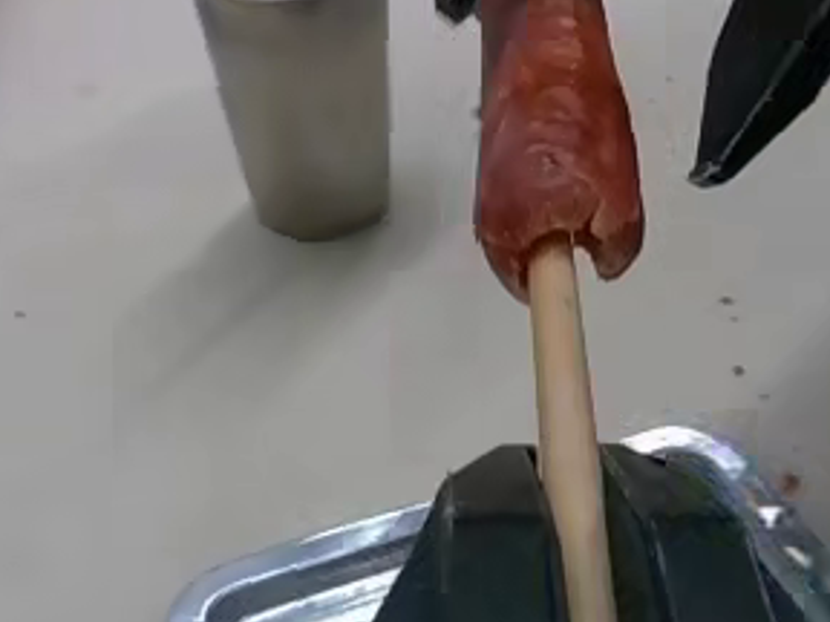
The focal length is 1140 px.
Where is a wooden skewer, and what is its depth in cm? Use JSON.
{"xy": [574, 557], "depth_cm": 7.9}
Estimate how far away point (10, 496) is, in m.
0.285
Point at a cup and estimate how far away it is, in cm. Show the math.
Location: (292, 73)
Edges: (217, 77), (387, 77)
Span in pixels = 387 - 217 = 170 px
Actual span: about 5.1 cm
Distance = focal length * actual span / span in pixels = 1140 * 5.1 / 170 = 34.2 cm
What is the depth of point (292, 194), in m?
0.358
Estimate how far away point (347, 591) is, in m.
0.256
